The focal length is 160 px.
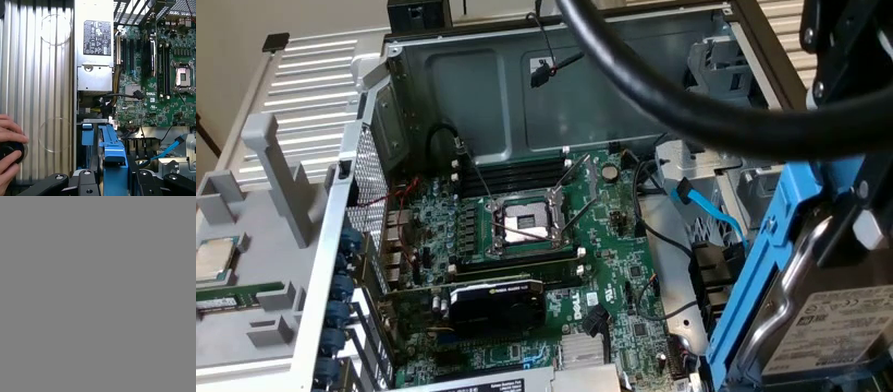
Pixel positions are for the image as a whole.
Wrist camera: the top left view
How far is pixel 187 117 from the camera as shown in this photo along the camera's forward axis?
0.464 m

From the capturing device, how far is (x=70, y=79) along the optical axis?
17.86 inches

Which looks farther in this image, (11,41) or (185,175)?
(11,41)

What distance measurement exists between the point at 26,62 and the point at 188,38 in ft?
1.562

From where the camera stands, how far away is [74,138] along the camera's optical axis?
27.2cm

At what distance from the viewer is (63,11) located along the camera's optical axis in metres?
0.462

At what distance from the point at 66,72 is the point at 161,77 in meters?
0.268

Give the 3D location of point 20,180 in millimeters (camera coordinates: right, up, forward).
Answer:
(-204, -217, 419)

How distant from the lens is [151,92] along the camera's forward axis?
0.454 m

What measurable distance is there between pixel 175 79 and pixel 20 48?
0.445m

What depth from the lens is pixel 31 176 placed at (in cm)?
42.5

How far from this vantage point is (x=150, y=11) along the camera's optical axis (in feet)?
1.288

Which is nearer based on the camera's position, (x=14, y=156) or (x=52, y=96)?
(x=14, y=156)

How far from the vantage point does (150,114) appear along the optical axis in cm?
44.9

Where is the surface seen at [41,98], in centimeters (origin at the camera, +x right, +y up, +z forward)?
(-15.6, -0.1, 44.1)

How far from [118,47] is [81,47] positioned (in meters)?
0.179
